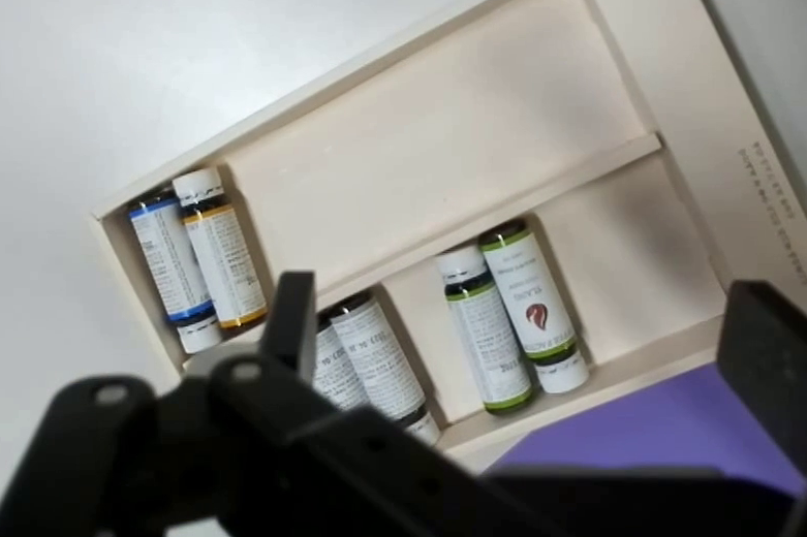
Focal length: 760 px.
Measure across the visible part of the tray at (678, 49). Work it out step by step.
Real size ≈ 18.4 cm
Edges: (362, 55), (542, 425)
Apparent size = √((542 − 362)² + (425 − 55)²) = 411 px
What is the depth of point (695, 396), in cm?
35.0
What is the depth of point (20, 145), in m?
0.387
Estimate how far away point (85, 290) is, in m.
0.394
